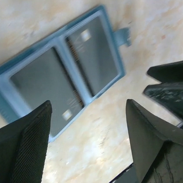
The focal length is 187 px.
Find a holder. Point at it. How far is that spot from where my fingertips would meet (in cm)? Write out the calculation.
Where the fingertips would meet: pixel (90, 103), depth: about 14.9 cm
Holder: pixel (55, 71), depth: about 18.2 cm
Forward = object depth - fingertip depth = 18.2 - 14.9 = 3.3 cm
Right of the fingertips: about -3.4 cm
Down from the fingertips: about -2.8 cm
Distance = sqrt(forward^2 + right^2 + down^2) = sqrt(3.3^2 + (-3.4)^2 + (-2.8)^2) = 5.5 cm
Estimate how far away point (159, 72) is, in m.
0.233
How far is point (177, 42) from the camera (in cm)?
36.6
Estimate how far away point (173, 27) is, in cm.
34.5
